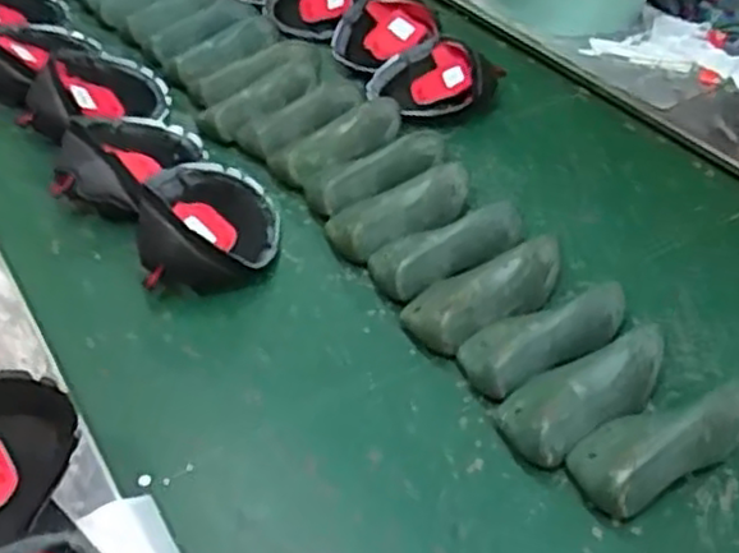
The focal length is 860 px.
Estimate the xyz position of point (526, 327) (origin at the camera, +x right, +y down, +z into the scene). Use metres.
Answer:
(0.147, 0.048, 0.796)

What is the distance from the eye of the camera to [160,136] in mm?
1078

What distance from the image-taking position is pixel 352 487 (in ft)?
2.378

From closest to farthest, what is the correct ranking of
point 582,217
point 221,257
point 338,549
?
point 338,549
point 221,257
point 582,217

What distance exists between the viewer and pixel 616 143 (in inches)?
44.23

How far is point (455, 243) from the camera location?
0.875 m

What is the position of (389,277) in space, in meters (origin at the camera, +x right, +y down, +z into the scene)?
(0.021, 0.001, 0.886)

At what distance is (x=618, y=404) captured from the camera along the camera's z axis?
74.4 cm

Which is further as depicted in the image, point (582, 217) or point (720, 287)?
point (582, 217)

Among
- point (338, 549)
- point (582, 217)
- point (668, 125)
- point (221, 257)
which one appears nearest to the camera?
point (338, 549)

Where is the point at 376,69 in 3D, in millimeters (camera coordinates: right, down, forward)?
(11, -299, 1236)

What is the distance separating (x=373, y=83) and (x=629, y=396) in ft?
2.094

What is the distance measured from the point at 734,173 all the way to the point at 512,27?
472mm

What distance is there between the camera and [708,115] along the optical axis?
44.74 inches

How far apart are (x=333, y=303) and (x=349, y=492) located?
0.774 ft

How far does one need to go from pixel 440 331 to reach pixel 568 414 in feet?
0.497

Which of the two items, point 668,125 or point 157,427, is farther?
point 668,125

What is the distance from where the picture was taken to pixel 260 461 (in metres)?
0.737

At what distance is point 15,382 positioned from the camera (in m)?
0.653

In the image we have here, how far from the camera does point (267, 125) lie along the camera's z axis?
3.586 ft

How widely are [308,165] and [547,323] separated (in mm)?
367

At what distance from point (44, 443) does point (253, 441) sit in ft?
0.582

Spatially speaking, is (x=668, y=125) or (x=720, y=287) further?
(x=668, y=125)
